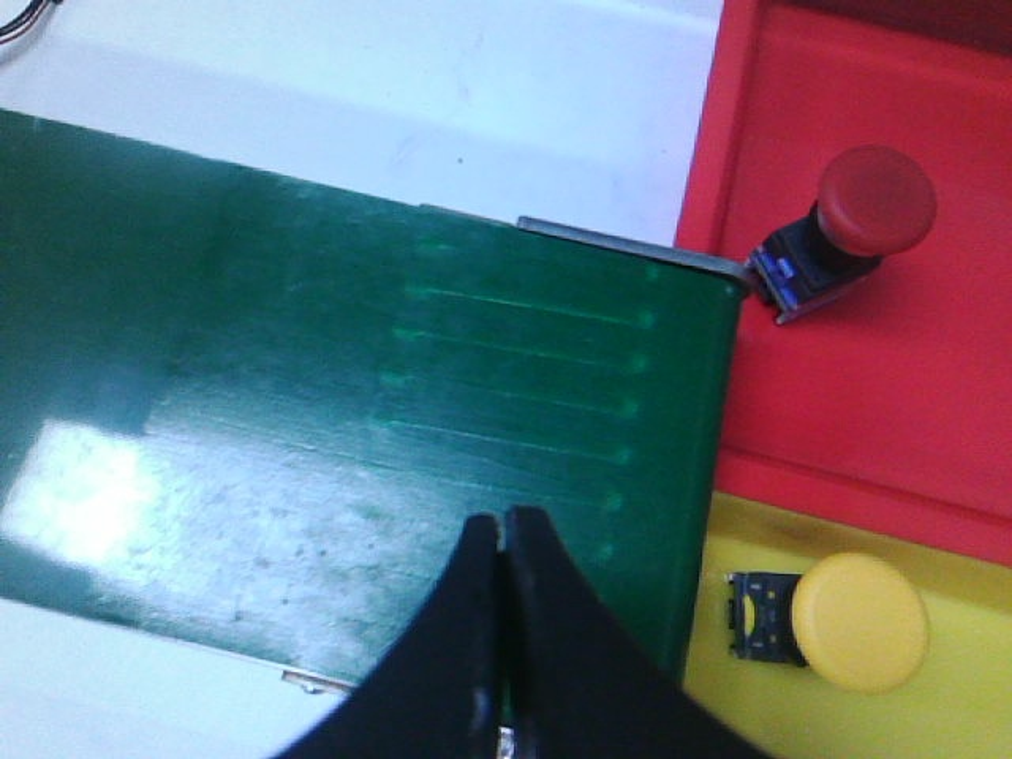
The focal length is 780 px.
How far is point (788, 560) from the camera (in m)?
0.296
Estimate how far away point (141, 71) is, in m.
0.349
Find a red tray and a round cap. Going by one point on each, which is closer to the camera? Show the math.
Red tray: pixel (870, 407), depth ~ 31.5 cm
Round cap: pixel (859, 617), depth ~ 22.1 cm
Comparison: 22.1 < 31.5
Closer: round cap
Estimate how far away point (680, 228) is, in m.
0.302
